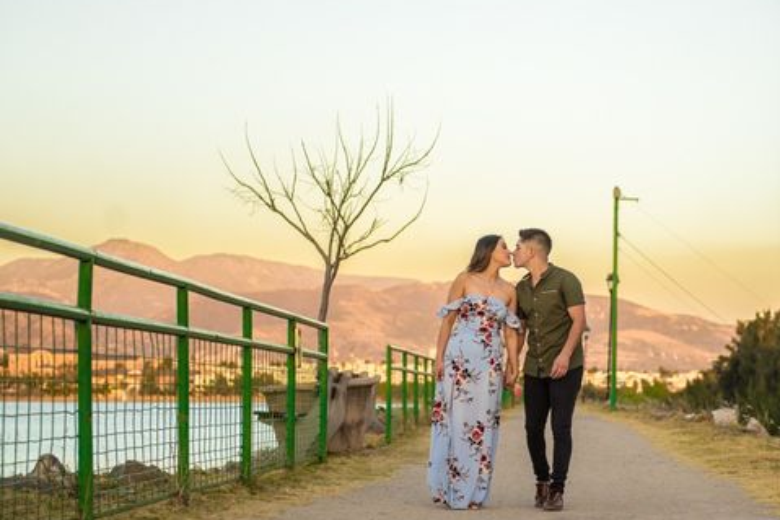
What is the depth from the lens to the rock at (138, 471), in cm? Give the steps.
Edge pixels: (107, 476), (170, 476)
Physical size parallel to the image plane ≈ 37.7 cm
Apparent size = 170 - 107 = 63 px
Focal length ≈ 1480 px
Distance = focal length * physical size / apparent size = 1480 * 37.7 / 63 = 885.7 cm
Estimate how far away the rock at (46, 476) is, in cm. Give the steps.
Edge pixels: (21, 479), (76, 479)
Physical size parallel to the image plane ≈ 28.2 cm
Apparent size = 76 - 21 = 55 px
Distance = focal length * physical size / apparent size = 1480 * 28.2 / 55 = 758.8 cm
